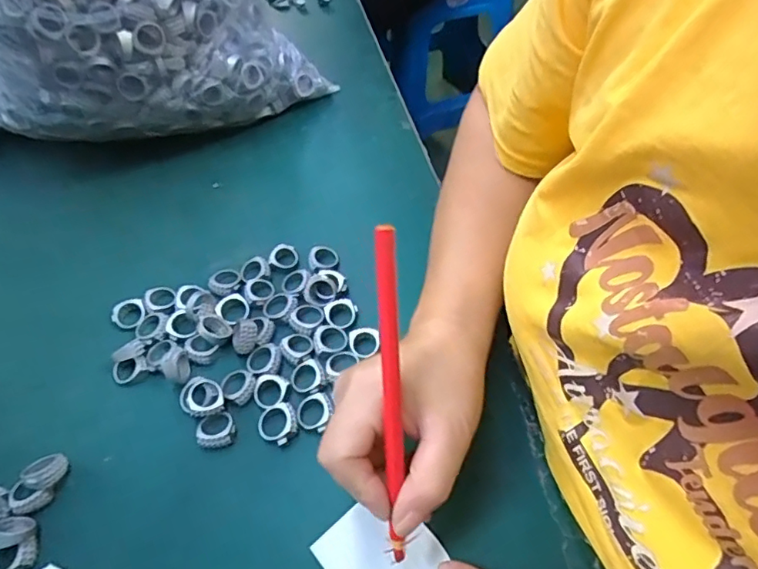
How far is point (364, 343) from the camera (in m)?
0.364
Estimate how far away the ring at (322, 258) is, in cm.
42.0
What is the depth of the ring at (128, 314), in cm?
40.1
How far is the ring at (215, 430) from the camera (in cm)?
34.0
